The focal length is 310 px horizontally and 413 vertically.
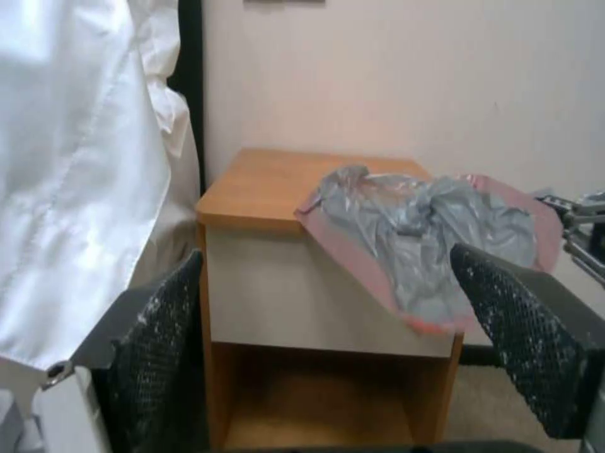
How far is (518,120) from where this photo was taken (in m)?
0.71

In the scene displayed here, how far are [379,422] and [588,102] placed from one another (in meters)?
0.72

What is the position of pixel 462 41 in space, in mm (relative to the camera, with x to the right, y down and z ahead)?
(346, -307, 657)

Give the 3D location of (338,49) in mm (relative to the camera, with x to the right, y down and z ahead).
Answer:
(79, -294, 660)

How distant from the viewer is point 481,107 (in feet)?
2.29

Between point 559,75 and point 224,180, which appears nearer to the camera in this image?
point 224,180

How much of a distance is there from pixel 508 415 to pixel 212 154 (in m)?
0.86

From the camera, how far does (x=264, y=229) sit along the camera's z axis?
403 mm

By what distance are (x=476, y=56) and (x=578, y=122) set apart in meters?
0.28

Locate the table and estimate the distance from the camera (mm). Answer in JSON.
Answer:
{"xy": [265, 189], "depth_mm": 490}

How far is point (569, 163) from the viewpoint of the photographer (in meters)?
0.74

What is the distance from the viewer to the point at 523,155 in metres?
0.73

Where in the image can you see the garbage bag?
(428, 232)

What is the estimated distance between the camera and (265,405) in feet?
2.17

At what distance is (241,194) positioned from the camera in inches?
18.28

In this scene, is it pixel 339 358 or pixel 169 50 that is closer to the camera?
pixel 169 50

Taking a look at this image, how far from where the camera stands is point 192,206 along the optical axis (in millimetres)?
554

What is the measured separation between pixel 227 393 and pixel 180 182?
31.5 cm
